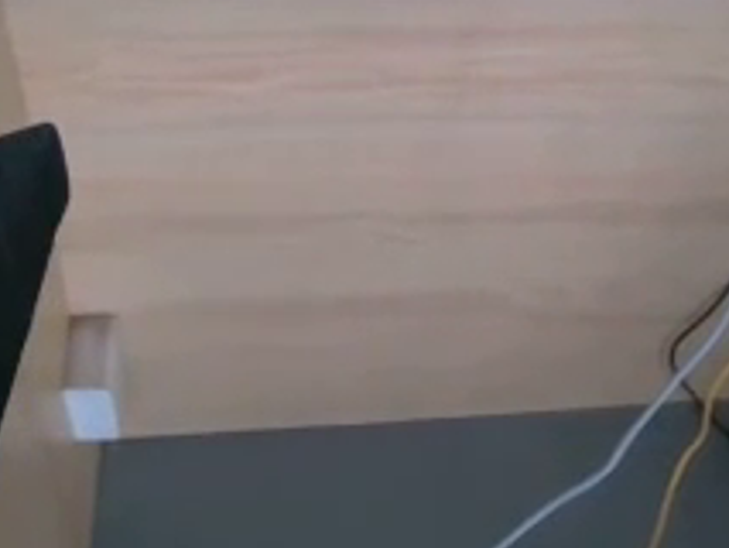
* **depth reading for the surface at (326, 142):** 34.0 inches.
* **the surface at (693, 395) camera range:** 46.9 inches.
* **depth of the surface at (261, 347):** 41.6 inches.
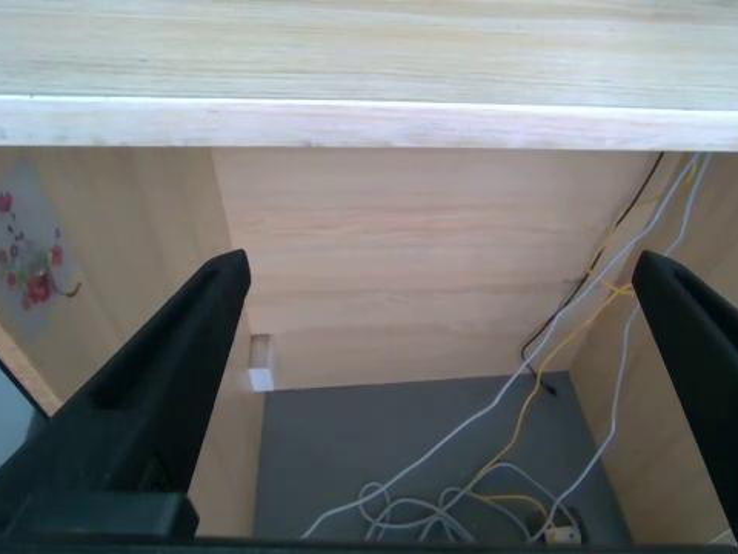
* **depth reading for the surface at (597, 305):** 39.6 inches.
* **the surface at (485, 454) camera range:** 41.4 inches.
* **depth of the surface at (545, 487):** 39.9 inches.
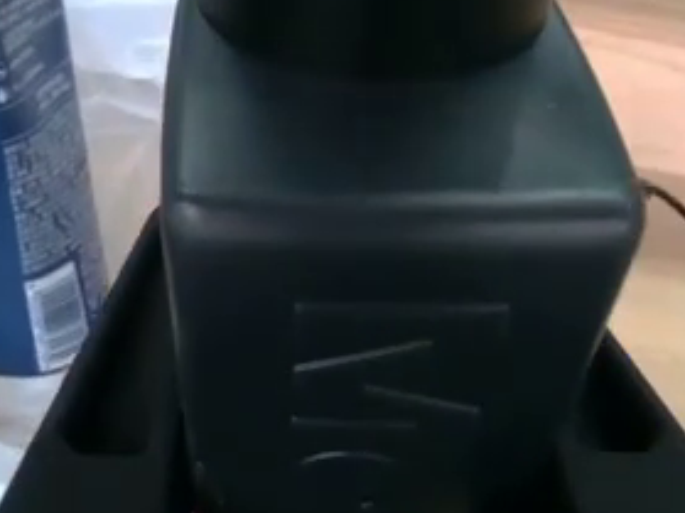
* **depth reading for the surface at (411, 359):** 2.6 inches.
* **the surface at (13, 227) camera range:** 9.4 inches.
* **depth of the surface at (317, 47):** 2.5 inches.
